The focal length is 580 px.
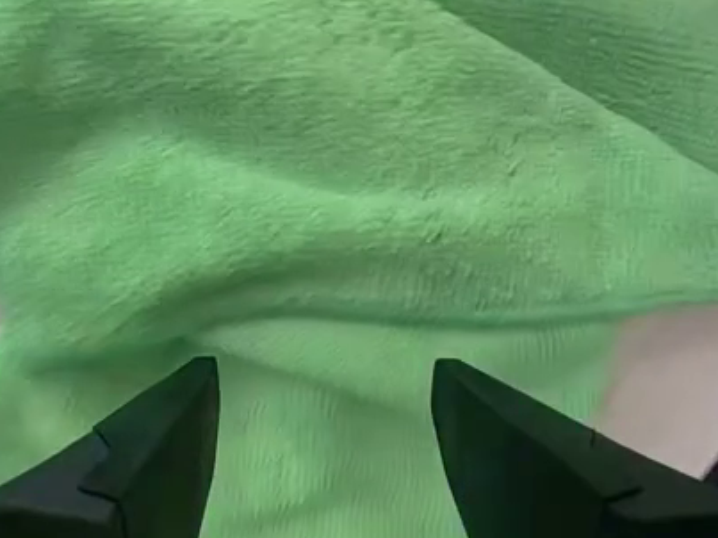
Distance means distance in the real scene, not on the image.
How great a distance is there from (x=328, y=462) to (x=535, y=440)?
105 mm

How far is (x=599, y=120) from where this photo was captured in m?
0.157

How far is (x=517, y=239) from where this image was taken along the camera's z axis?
0.150 meters

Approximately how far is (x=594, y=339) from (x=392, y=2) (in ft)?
0.358

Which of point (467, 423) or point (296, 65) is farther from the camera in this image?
point (296, 65)

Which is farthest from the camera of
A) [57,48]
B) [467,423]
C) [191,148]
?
[191,148]

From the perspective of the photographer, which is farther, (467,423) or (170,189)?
(170,189)

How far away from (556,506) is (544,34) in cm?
11.8

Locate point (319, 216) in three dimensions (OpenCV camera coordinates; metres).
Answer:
(-0.010, -0.013, 0.141)

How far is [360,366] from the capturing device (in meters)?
0.161

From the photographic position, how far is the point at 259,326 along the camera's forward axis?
0.156 m

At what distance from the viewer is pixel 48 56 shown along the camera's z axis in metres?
0.118

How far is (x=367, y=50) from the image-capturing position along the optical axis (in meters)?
0.136

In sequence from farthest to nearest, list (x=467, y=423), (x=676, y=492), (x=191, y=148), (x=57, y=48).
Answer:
1. (x=191, y=148)
2. (x=57, y=48)
3. (x=467, y=423)
4. (x=676, y=492)

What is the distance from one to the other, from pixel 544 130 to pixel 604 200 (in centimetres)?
2.5

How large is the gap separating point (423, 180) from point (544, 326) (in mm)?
55

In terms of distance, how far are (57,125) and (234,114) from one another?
0.135ft

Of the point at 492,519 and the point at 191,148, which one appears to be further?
the point at 191,148

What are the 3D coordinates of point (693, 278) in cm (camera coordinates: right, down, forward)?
(8.9, 0.3, 16.8)

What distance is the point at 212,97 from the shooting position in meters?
0.130

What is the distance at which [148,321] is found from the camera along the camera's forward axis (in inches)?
5.51

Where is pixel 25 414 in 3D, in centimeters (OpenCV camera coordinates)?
(-9.3, 4.1, 14.9)

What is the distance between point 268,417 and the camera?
165 mm
